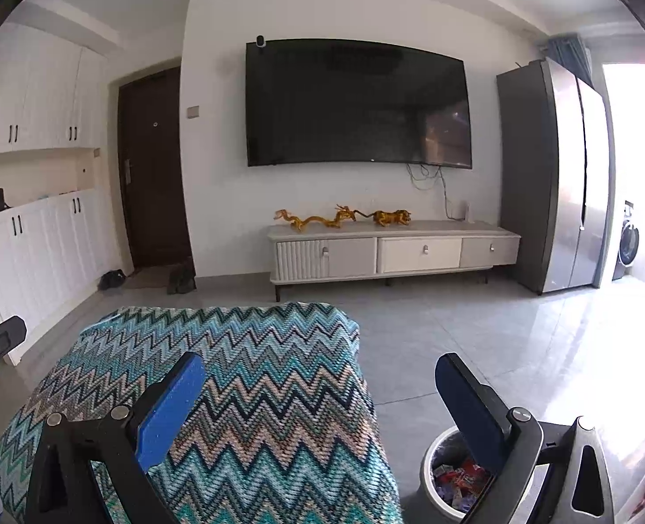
**Question:** Say which is nearer to the lens: the point at 213,254 or the point at 396,307. Format: JSON
**Answer:** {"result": "point at 396,307"}

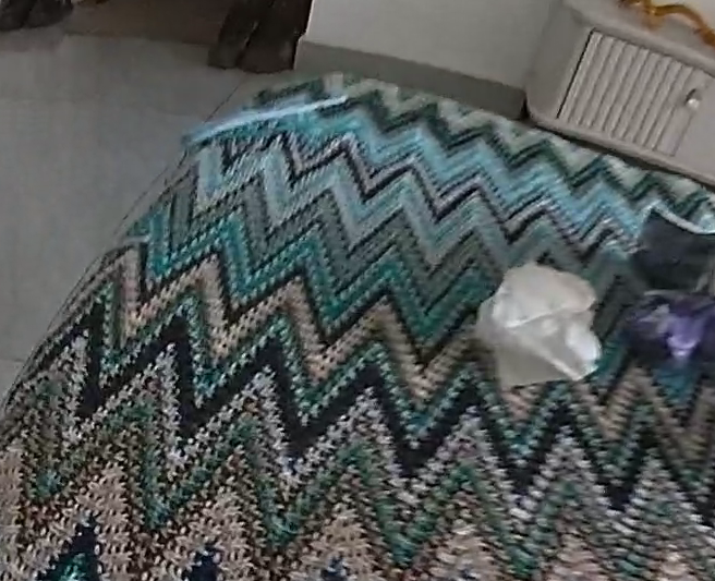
**Question:** Say which is nearer to the lens: the point at 27,317 or the point at 436,207. Format: JSON
**Answer:** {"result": "point at 436,207"}

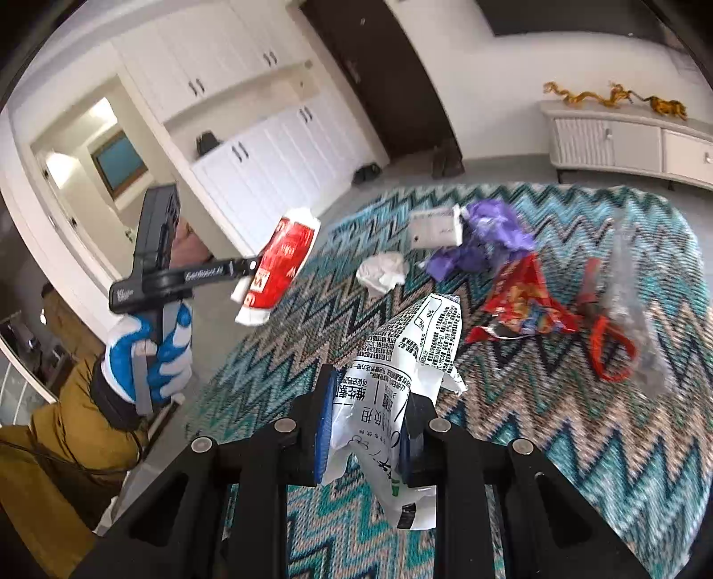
**Question:** Say which is nearer to the lens: the point at 494,449 or the point at 317,513. Format: JSON
**Answer:** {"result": "point at 494,449"}

